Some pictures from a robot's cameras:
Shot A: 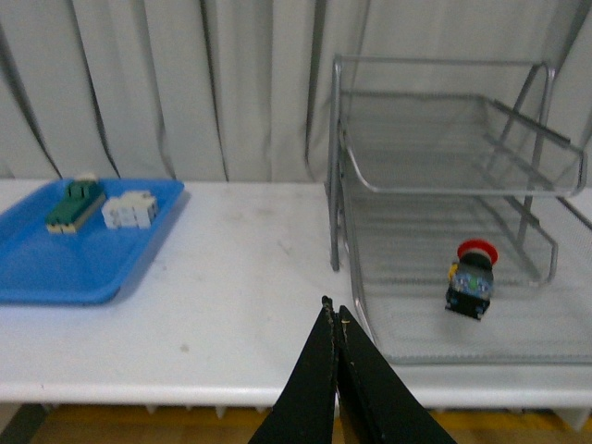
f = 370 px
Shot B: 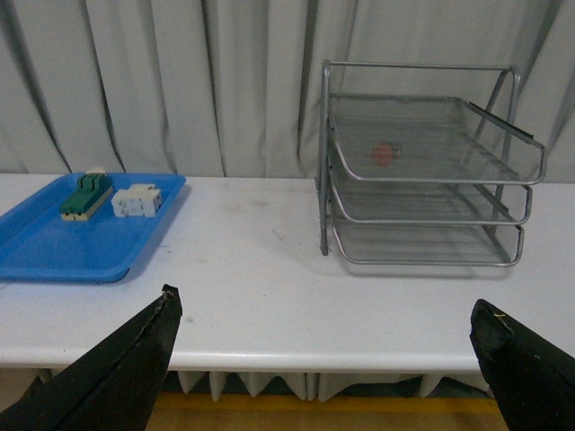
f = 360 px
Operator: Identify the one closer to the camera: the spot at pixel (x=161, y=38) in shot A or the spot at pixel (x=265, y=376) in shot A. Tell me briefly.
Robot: Should be the spot at pixel (x=265, y=376) in shot A.
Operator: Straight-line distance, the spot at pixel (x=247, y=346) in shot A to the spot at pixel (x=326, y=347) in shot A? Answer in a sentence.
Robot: They're about 34.6 cm apart.
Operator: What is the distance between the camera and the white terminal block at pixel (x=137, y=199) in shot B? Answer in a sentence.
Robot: It's roughly 61.8 cm from the lens.
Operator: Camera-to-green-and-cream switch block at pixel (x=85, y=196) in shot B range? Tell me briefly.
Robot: Maybe 63.7 cm.
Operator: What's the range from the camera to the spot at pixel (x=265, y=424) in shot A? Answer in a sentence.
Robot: The spot at pixel (x=265, y=424) in shot A sits about 6.1 cm away.
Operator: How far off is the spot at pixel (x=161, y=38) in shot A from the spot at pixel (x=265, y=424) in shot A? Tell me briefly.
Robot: Looks like 64.1 cm.
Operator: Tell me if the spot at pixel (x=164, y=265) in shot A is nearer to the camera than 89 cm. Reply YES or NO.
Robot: YES.
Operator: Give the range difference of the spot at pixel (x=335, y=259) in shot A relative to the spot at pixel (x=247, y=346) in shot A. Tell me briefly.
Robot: 11.3 cm behind.
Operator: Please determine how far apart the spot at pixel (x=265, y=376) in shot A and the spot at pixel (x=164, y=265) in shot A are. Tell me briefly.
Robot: Around 23.6 cm.
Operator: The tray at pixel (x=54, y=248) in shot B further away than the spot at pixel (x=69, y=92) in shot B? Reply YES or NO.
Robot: NO.
